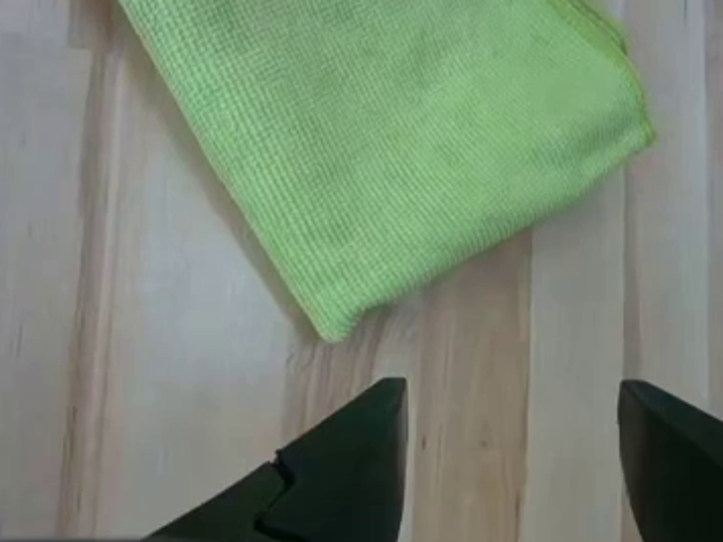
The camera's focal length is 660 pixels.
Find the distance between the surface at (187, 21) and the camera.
About 0.195 m from the camera.
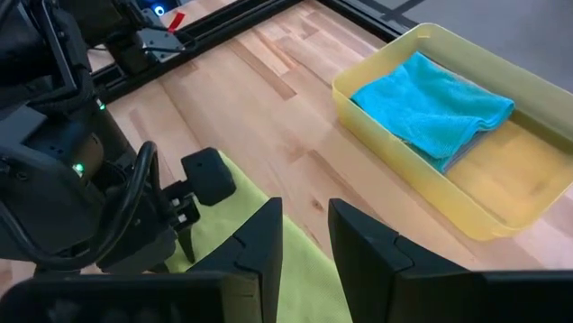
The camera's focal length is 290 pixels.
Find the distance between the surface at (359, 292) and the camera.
About 0.077 m from the camera.
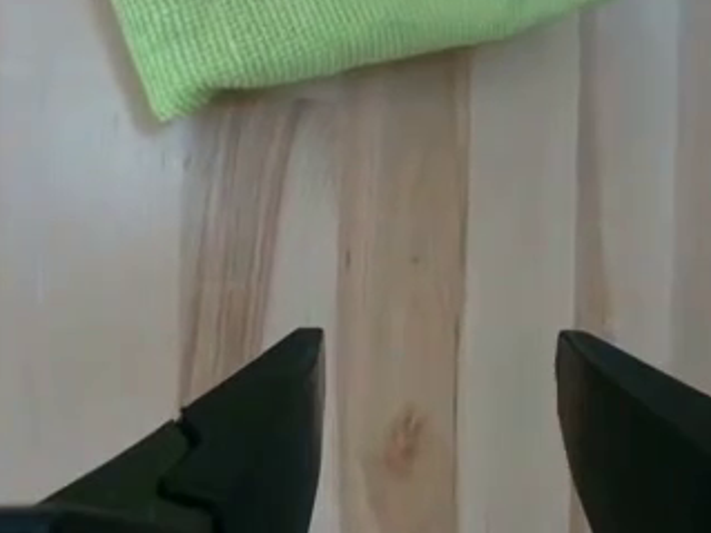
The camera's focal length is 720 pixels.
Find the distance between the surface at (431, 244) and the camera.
About 0.216 m from the camera.
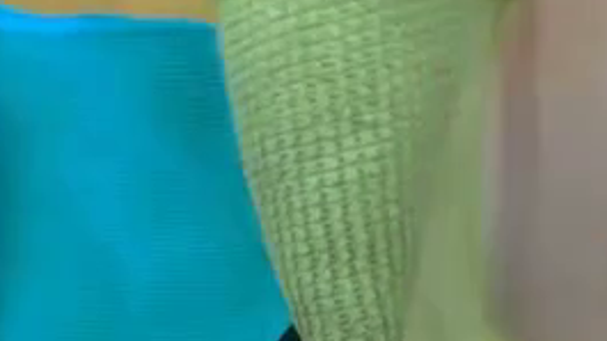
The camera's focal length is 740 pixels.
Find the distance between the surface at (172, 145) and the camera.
About 0.211 m from the camera.
